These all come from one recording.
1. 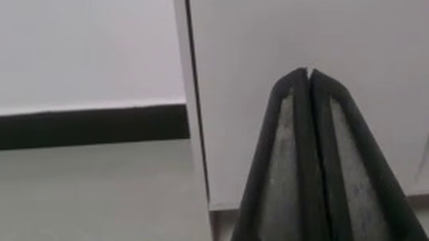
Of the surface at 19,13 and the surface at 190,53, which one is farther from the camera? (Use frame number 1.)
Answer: The surface at 19,13
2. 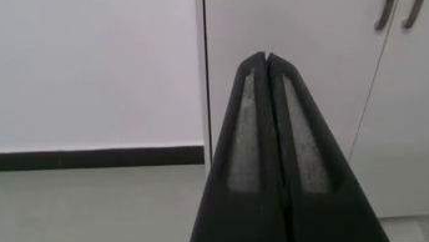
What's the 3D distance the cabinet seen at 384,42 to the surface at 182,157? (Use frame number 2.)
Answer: Approx. 0.589m
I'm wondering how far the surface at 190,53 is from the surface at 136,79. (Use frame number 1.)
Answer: Approx. 0.326m
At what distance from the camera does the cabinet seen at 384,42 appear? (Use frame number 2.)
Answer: Approx. 0.453m
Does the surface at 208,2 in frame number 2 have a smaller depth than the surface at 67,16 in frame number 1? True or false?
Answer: True
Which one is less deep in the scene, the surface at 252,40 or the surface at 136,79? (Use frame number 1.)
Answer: The surface at 252,40
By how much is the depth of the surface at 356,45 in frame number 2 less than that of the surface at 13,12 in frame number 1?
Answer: 0.173m
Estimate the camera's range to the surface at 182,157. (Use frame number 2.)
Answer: Approx. 0.950m
